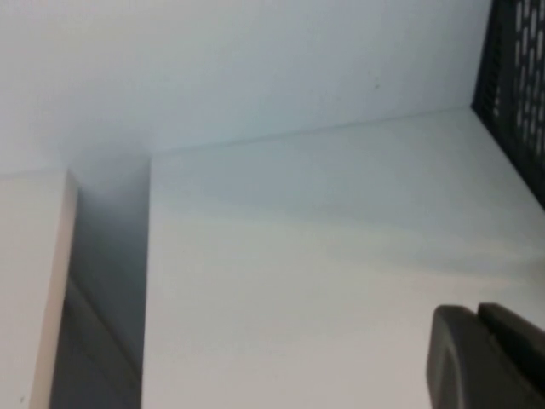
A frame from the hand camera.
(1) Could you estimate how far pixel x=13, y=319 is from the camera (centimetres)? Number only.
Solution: 48.9
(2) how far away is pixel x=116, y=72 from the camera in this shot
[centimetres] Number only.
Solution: 55.3
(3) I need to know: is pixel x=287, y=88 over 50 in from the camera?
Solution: No.
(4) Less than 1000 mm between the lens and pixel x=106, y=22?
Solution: Yes.
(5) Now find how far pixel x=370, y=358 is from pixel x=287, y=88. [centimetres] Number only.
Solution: 31.6
